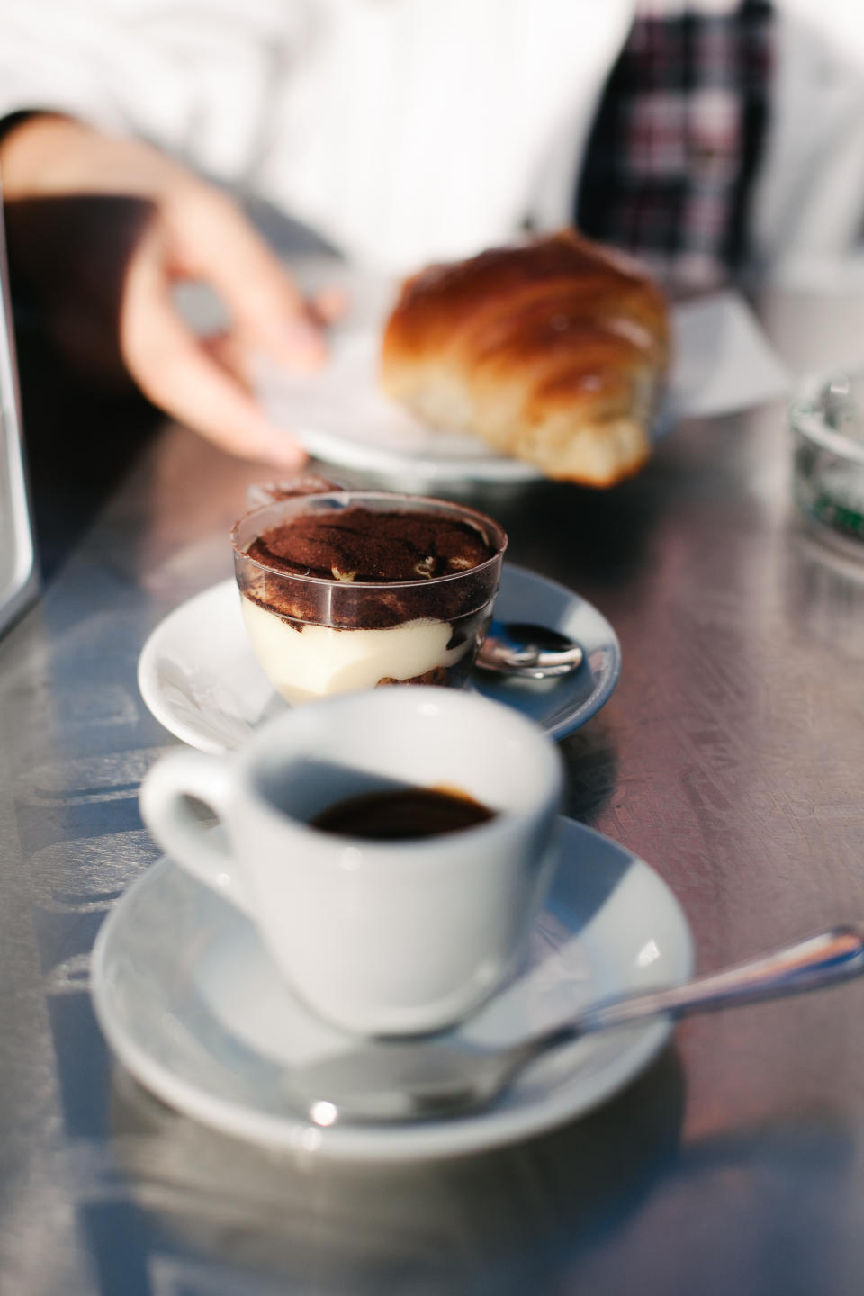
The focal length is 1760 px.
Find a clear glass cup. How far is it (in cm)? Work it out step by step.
Location: (362, 610)
Edge pixels: (242, 608), (491, 608)
Span in pixels = 491 - 242 = 249 px
Real span ≈ 5.9 cm
Distance = focal length * real span / span in pixels = 1760 * 5.9 / 249 = 41.7 cm
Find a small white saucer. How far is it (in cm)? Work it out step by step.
Location: (262, 1031)
Edge pixels: (101, 1021), (687, 975)
Span in pixels = sqrt((687 - 101)^2 + (1021 - 975)^2) = 588 px
Real span ≈ 11.1 cm
Distance = focal length * real span / span in pixels = 1760 * 11.1 / 588 = 33.2 cm
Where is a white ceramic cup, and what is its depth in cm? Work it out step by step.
Location: (374, 888)
Edge pixels: (141, 803), (545, 884)
Span in pixels = sqrt((545 - 141)^2 + (884 - 803)^2) = 412 px
Real span ≈ 7.5 cm
Distance = focal length * real span / span in pixels = 1760 * 7.5 / 412 = 32.0 cm
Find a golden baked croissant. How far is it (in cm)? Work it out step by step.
Location: (534, 354)
Edge pixels: (389, 320), (661, 382)
Span in pixels = sqrt((661 - 389)^2 + (382 - 320)^2) = 279 px
Real span ≈ 10.1 cm
Distance = focal length * real span / span in pixels = 1760 * 10.1 / 279 = 63.7 cm
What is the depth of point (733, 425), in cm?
67.1
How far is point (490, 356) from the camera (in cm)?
63.6
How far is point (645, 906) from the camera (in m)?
0.347
